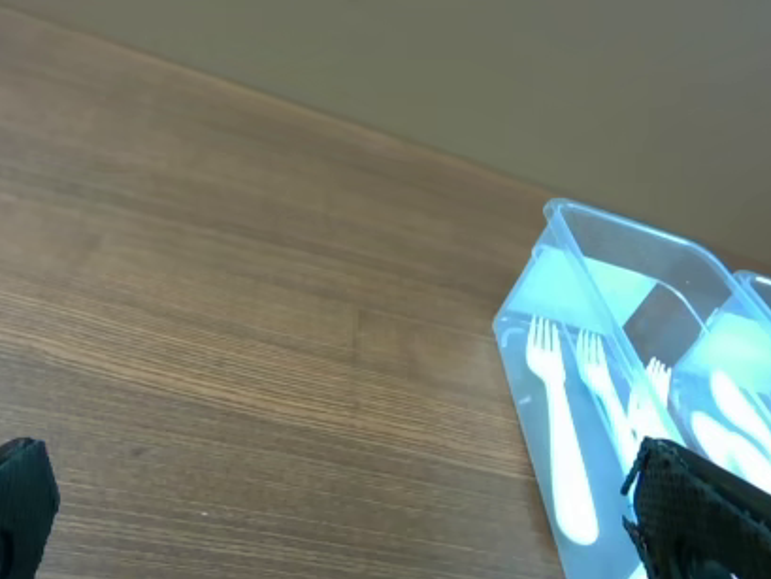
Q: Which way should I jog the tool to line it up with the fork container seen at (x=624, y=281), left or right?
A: right
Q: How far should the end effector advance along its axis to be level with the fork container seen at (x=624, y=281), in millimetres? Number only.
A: 293
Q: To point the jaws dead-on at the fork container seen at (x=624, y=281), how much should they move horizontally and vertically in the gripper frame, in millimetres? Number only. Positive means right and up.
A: (188, -128)
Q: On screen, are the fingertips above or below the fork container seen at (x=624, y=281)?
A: below
